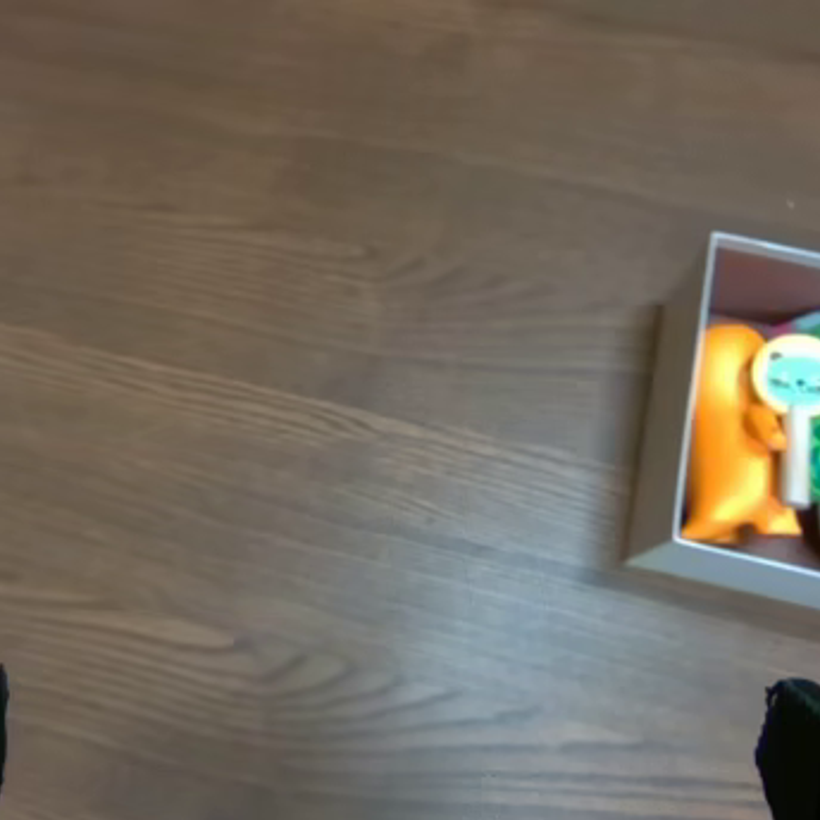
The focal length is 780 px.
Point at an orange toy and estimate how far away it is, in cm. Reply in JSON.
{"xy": [737, 430], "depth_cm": 45.2}
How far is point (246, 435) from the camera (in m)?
0.517
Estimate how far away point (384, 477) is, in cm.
50.9
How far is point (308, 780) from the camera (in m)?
0.454
